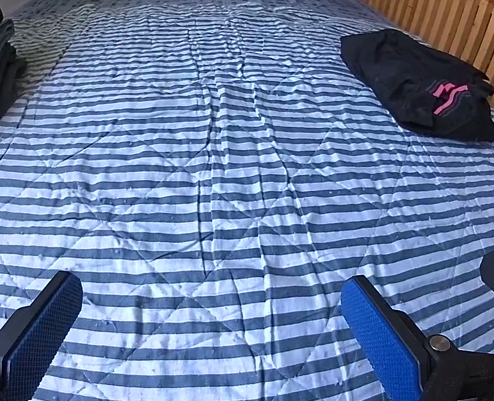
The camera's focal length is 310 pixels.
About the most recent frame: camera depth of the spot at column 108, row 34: 60.0cm.
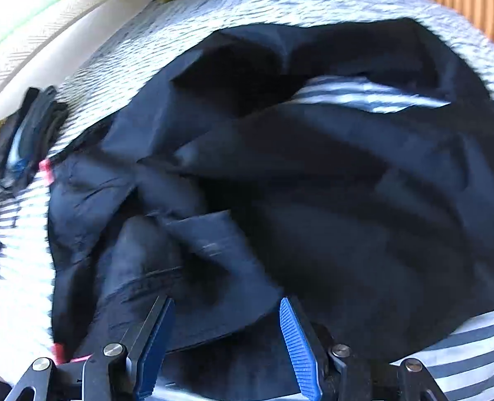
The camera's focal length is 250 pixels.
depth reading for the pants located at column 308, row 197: 20.2cm.
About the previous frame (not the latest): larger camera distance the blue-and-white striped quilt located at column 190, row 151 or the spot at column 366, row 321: The blue-and-white striped quilt located at column 190, row 151.
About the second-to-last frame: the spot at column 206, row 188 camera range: 34.7cm.
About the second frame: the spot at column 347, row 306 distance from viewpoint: 15.2cm.
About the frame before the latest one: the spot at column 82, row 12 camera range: 70.5cm.
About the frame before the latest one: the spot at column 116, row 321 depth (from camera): 23.8cm.
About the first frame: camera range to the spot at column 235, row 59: 54.9cm.
